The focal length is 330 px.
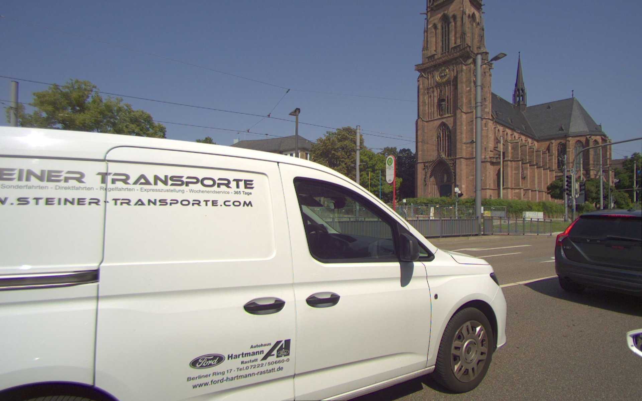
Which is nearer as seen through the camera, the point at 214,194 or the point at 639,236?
the point at 214,194

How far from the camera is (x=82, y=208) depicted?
4.86 feet

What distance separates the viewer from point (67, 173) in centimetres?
148

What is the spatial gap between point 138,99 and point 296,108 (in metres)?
0.90

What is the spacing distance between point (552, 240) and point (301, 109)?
17.7 ft

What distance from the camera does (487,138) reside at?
72001 millimetres

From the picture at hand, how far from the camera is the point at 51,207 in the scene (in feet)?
4.68

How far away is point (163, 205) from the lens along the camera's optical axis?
1.65m

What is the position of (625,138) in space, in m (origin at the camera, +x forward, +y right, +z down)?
(19.14, 17.58, -3.61)

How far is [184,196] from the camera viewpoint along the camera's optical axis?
165cm

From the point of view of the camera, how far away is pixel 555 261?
17.5ft

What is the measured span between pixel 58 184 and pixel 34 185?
81mm

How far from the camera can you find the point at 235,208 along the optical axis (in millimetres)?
1762

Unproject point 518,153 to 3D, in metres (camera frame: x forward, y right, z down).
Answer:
(73.70, 43.60, -10.63)

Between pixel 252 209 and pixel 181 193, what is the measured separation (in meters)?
0.37

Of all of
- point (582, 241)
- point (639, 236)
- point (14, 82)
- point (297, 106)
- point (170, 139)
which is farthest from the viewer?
point (582, 241)

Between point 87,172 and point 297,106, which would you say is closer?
point 87,172

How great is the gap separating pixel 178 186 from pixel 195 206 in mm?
132

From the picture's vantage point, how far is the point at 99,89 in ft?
5.15

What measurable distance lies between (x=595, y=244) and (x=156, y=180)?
6.16 meters

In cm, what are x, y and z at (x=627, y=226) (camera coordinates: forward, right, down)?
(566, 522, 39)

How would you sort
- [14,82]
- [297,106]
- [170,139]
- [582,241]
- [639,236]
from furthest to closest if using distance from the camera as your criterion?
[582,241] → [639,236] → [297,106] → [170,139] → [14,82]

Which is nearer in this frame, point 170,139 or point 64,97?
point 64,97
